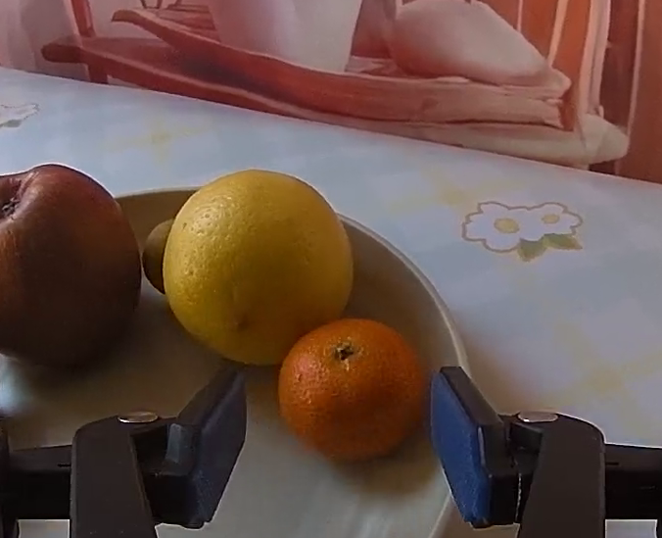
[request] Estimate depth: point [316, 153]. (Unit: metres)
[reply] 0.331 meters
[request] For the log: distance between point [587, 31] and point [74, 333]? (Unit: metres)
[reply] 0.285 meters
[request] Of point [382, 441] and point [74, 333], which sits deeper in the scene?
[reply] Point [74, 333]
